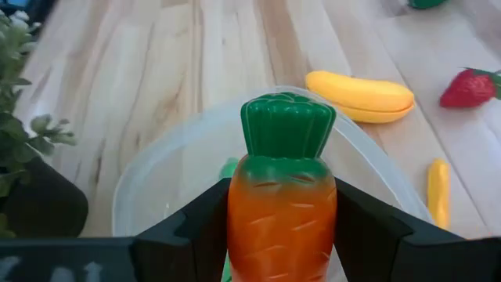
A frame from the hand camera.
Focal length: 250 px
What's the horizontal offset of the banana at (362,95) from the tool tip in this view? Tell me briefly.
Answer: 8.0cm right, roughly.
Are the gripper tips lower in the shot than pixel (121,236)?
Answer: No.
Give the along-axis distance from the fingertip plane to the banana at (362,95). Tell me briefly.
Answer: Approximately 11.5cm.
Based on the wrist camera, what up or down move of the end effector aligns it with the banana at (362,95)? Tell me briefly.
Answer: Looks like 2.1cm up.
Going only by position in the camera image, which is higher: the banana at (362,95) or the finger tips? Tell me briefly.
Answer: In the camera image, the banana at (362,95) appears higher than the finger tips.
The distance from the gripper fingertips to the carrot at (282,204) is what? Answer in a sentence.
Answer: The carrot at (282,204) is 3.3cm away.
